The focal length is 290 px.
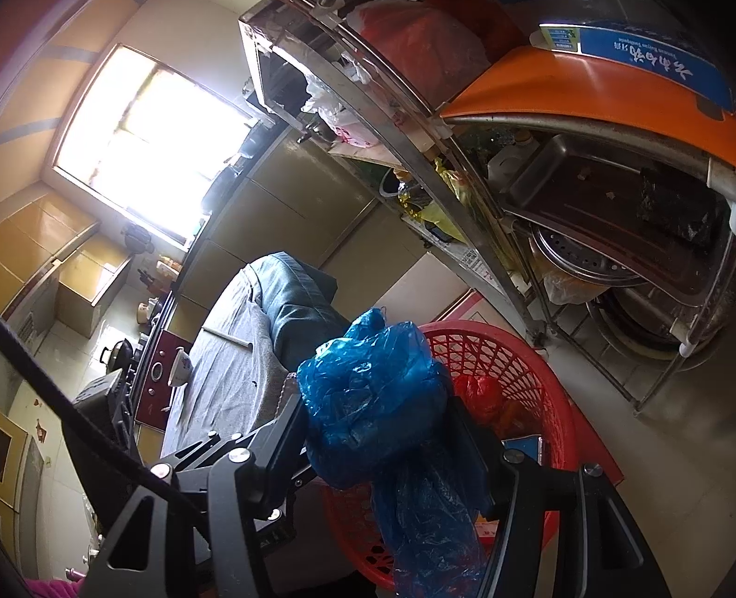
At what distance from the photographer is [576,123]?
0.13 metres

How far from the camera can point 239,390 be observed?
1.226ft

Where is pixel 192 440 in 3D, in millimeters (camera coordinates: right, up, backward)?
(-376, -291, -471)

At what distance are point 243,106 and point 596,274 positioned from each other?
2233mm

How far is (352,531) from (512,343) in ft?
0.74

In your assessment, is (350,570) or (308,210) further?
(308,210)

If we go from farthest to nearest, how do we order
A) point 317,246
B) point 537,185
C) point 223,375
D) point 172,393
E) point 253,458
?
point 317,246
point 172,393
point 223,375
point 537,185
point 253,458

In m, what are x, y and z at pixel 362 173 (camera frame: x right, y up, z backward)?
(-0.021, 0.466, -0.986)

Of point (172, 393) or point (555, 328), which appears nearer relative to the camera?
point (555, 328)

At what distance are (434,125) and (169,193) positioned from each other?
2.31 meters

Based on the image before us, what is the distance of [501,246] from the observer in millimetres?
466

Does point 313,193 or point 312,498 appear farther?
point 313,193

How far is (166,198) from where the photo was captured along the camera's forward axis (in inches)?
69.79

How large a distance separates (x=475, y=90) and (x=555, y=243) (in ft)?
0.68

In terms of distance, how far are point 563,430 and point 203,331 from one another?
0.96m

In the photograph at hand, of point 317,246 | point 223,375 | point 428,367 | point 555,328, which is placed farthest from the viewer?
point 317,246

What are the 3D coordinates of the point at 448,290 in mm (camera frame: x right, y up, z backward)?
(127, 14, -444)

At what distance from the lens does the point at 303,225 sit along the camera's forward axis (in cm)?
161.6

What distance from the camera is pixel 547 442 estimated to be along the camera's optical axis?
195 millimetres

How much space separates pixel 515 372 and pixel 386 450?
0.18m

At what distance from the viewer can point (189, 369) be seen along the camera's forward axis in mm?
700

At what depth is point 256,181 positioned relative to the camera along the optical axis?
4.607ft

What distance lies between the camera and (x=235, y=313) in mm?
555
